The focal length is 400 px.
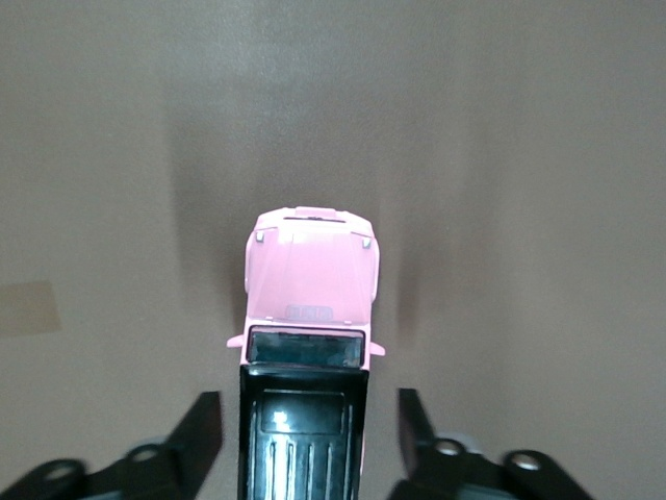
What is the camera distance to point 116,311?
0.578 ft

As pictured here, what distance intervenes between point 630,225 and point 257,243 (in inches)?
6.44

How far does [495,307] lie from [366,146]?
0.303ft

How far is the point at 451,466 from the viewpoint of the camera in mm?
103

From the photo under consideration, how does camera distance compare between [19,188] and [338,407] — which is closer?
[338,407]

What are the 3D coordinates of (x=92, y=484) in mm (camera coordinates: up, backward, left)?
(-61, -106, 65)

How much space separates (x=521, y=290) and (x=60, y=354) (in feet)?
0.69

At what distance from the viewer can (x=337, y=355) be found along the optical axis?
0.14 metres

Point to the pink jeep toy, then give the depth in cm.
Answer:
(309, 313), 14.1 cm

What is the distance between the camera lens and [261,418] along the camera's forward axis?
0.434ft

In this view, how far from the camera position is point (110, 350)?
17.9 cm

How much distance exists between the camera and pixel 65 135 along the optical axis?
0.16 metres

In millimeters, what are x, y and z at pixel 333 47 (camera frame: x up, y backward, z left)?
(84, -163, 1)

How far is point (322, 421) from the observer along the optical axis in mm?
133

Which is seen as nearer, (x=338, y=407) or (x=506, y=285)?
(x=338, y=407)

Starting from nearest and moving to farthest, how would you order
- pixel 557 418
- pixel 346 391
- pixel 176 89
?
pixel 346 391, pixel 176 89, pixel 557 418

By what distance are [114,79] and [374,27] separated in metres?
0.11

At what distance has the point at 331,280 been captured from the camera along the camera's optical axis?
141mm
